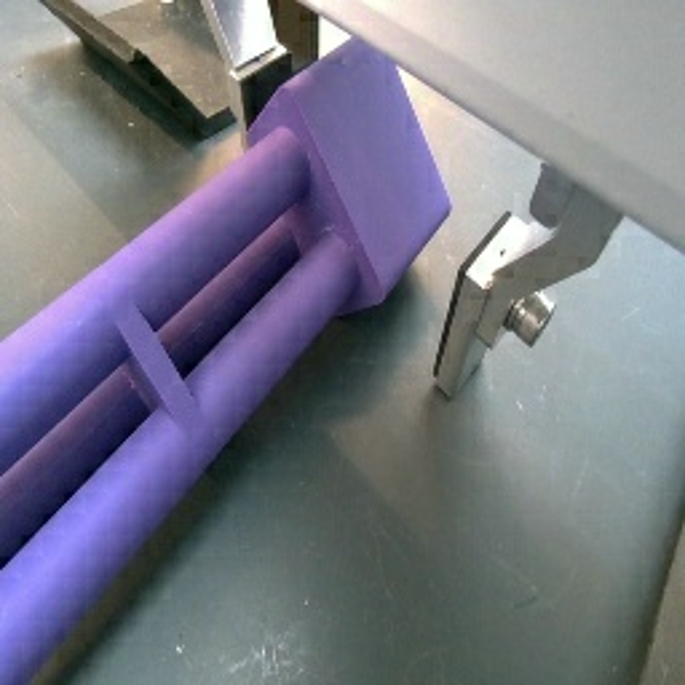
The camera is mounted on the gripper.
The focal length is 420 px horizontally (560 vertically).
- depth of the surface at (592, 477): 11.6 cm
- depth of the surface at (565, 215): 8.7 cm
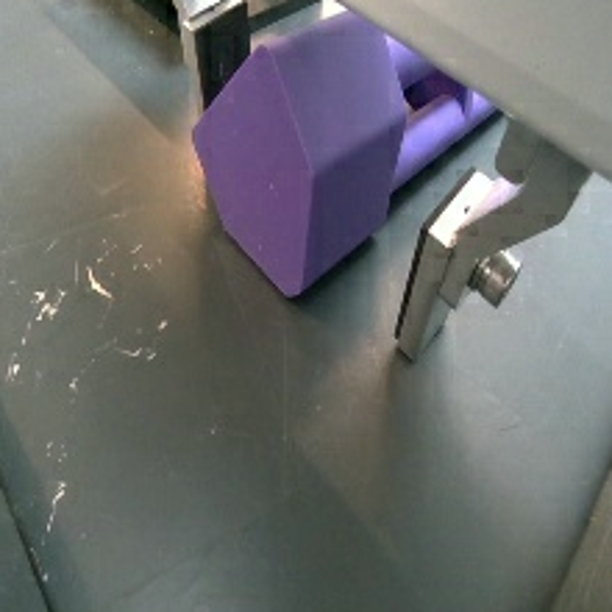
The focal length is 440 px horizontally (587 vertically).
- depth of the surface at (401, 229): 15.9 cm
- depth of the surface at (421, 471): 11.2 cm
